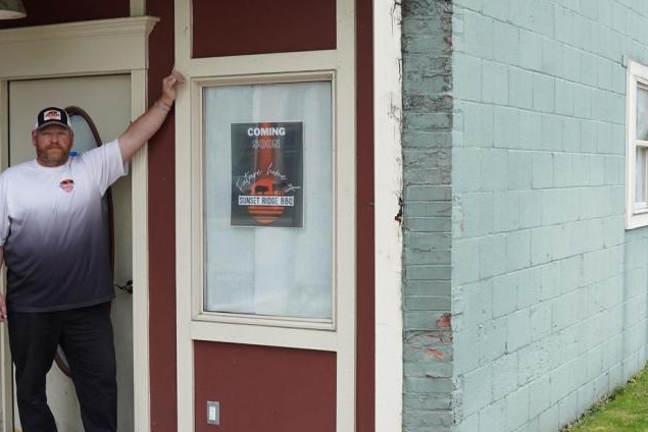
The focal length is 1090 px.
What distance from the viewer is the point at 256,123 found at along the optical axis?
594 cm

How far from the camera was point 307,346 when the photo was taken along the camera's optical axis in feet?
18.8

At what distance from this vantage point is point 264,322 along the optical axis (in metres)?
5.86

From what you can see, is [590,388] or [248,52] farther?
[590,388]

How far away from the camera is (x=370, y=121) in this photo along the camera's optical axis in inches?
218

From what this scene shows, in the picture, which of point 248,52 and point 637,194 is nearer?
point 248,52

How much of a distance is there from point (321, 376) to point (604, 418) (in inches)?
104

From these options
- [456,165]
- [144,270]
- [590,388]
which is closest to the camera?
[456,165]

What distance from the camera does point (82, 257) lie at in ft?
20.1

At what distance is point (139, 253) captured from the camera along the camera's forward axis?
621 cm

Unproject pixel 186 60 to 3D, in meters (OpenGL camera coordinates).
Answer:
(-0.76, 0.86, -6.03)

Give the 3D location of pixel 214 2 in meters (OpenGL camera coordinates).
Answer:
(-0.60, 1.17, -5.95)

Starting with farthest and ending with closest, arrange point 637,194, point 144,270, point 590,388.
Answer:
point 637,194 → point 590,388 → point 144,270

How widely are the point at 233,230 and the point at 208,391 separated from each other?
2.97 feet

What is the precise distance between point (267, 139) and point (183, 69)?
0.63 metres

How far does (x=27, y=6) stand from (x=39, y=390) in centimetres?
235

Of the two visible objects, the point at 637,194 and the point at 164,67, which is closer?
the point at 164,67

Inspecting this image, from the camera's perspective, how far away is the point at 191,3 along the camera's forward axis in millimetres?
6027

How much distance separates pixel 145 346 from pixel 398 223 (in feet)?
6.12

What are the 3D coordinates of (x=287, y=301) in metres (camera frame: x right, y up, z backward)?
(-0.20, -0.46, -5.90)

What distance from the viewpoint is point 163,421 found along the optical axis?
6.22 m

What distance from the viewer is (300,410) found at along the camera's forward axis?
18.9 ft

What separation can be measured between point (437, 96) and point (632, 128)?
12.6ft
